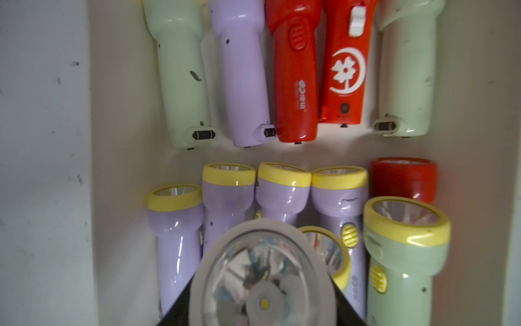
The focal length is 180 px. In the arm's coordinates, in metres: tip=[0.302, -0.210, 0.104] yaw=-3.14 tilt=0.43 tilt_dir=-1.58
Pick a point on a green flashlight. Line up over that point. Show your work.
Green flashlight: pixel (406, 226)
Spot straight below the gripper: (259, 262)
Offset right in the picture ≈ 0.087 m
Offset up in the picture ≈ 0.012 m
Picture right, in the arm's axes = (cos(yaw), sin(yaw)) = (cos(-3.14), sin(-3.14)) = (-1.000, -0.002)
Picture up, in the arm's axes = (-sin(yaw), cos(yaw)) = (0.002, -1.000)
Move = offset right × picture right + offset up × picture up = 0.087 × (-1.000, -0.002) + 0.012 × (0.002, -1.000) = (-0.087, -0.012) m
Target = tip + move = (0.302, -0.210) + (-0.087, -0.012) = (0.215, -0.222) m
Distance to move = √((-0.087)² + (-0.012)²) = 0.088 m
Lined up already (within 0.02 m)? 0.088 ≥ 0.02, so no
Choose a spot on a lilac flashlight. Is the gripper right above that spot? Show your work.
Lilac flashlight: pixel (339, 184)
Spot straight below the gripper: (259, 262)
Offset right in the picture ≈ 0.060 m
Offset up in the picture ≈ 0.031 m
Picture right, in the arm's axes = (cos(yaw), sin(yaw)) = (cos(-3.14), sin(-3.14)) = (-1.000, -0.002)
Picture up, in the arm's axes = (-sin(yaw), cos(yaw)) = (0.002, -1.000)
Move = offset right × picture right + offset up × picture up = 0.060 × (-1.000, -0.002) + 0.031 × (0.002, -1.000) = (-0.060, -0.031) m
Target = tip + move = (0.302, -0.210) + (-0.060, -0.031) = (0.242, -0.241) m
Distance to move = √((-0.060)² + (-0.031)²) = 0.068 m
Lined up (within 0.02 m)? 0.068 ≥ 0.02, so no
